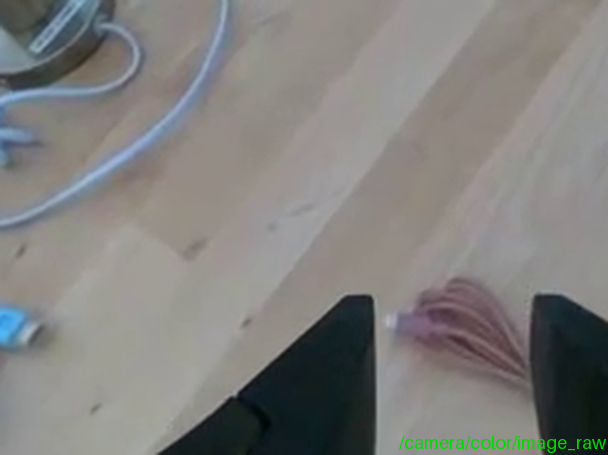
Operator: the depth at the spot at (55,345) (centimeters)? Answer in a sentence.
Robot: The spot at (55,345) is at a depth of 42.1 cm.
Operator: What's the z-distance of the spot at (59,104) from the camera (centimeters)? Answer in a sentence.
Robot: From the viewpoint of this photo, the spot at (59,104) is 47.8 cm away.
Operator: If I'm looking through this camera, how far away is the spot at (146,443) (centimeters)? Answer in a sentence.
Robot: The spot at (146,443) has a depth from the camera of 38.9 cm.
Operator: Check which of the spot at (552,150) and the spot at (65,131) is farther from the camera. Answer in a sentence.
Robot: Of the two, the spot at (552,150) and the spot at (65,131), the farther is the spot at (65,131).
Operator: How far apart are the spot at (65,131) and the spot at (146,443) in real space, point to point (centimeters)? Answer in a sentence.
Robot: The estimated distance from the spot at (146,443) to the spot at (65,131) is 18.7 cm.
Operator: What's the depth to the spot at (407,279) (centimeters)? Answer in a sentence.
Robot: The photo places the spot at (407,279) at a depth of 38.3 cm.
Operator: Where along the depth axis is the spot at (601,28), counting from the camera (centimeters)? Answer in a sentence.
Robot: From the viewpoint of this photo, the spot at (601,28) is 40.3 cm away.
